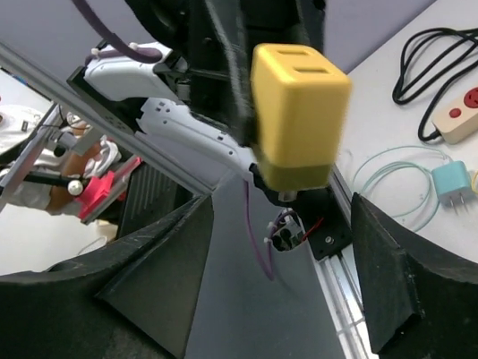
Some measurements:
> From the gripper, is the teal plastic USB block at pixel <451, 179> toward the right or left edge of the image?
Right
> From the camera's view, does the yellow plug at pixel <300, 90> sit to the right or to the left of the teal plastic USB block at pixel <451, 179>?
Left
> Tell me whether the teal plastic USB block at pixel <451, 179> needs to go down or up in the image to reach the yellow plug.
Up
